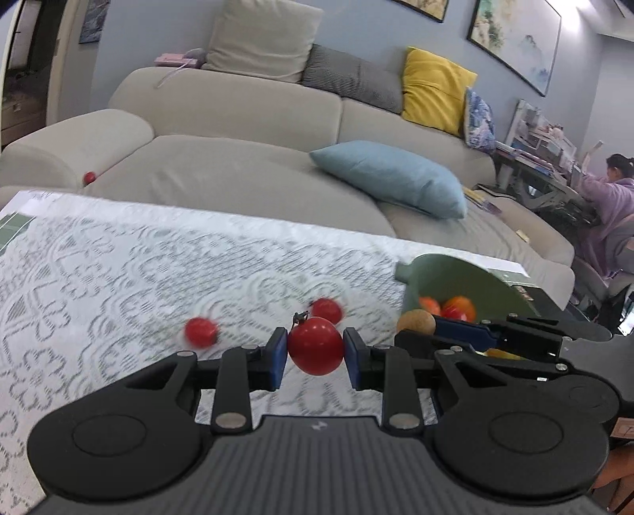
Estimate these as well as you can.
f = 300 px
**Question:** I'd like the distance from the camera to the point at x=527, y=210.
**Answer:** 1183 mm

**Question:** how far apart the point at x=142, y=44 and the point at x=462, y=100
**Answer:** 1615 mm

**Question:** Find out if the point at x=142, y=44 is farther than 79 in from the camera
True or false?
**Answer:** false

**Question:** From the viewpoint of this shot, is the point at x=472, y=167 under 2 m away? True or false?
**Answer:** true

